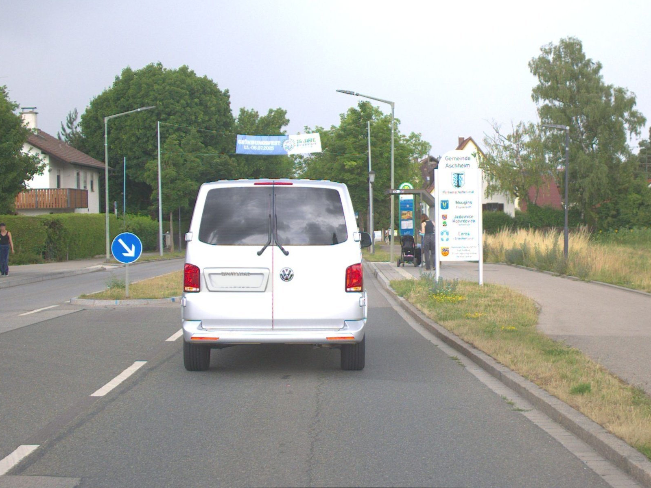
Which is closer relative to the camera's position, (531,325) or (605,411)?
(605,411)

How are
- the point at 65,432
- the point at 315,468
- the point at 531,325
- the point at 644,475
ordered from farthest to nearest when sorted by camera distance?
the point at 531,325 → the point at 65,432 → the point at 315,468 → the point at 644,475

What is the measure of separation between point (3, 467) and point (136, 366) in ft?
19.9

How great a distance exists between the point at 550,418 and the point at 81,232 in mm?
51743

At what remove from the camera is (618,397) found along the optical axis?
11.3 meters

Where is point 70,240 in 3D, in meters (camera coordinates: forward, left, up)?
(60.31, 10.97, 0.15)

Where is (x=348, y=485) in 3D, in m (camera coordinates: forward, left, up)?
(8.15, -0.13, -1.40)

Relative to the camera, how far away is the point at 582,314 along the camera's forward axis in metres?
22.3

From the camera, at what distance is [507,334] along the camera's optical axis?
57.3 ft

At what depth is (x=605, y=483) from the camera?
8220 mm

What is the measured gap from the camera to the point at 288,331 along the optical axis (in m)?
13.3

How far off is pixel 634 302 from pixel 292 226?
1388 centimetres

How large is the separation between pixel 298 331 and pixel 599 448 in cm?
454

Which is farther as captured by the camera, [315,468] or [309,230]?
[309,230]

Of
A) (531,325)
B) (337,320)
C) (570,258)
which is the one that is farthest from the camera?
(570,258)

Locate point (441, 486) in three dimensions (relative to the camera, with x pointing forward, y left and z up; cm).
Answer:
(827, -69, -143)

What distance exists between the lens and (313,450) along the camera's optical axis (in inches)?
368

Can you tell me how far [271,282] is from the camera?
13242 mm

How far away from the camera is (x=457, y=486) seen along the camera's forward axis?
8145mm

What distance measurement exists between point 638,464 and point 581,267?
30016mm

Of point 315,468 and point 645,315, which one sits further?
point 645,315

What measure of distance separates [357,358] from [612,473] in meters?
5.01

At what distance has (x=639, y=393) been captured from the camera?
1200cm
